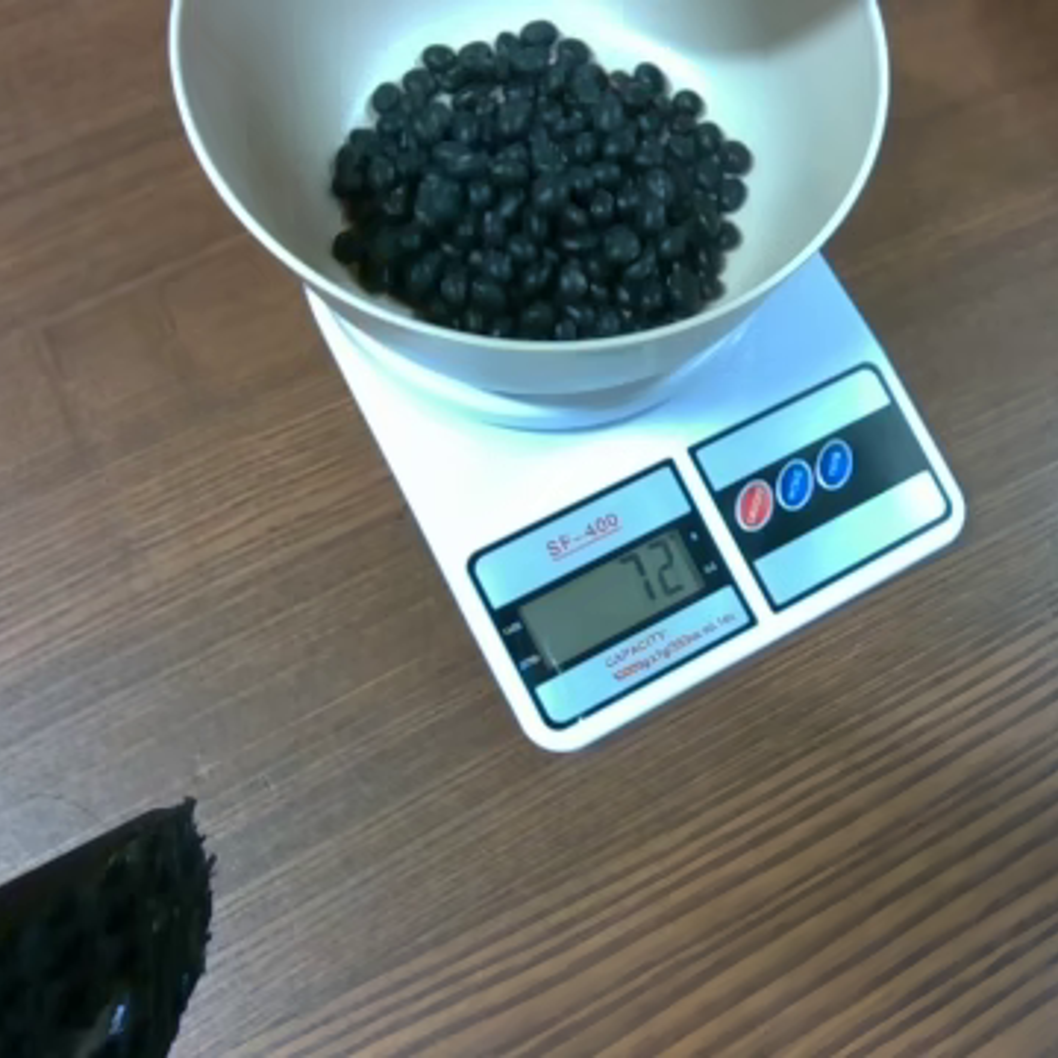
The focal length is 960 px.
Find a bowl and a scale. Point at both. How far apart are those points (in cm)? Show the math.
Bowl: at (280, 60), depth ≈ 25.1 cm
Scale: at (665, 515), depth ≈ 28.1 cm
Difference in the image plane ≈ 15.8 cm
Depth difference = 28.1 − 25.1 = 3.0 cm
Straight-line distance = √(difference in the image plane² + depth difference²) = √(15.8² + 3.0²) = 16.1 cm
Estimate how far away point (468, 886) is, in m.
0.267
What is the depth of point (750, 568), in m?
0.283
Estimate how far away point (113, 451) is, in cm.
28.8
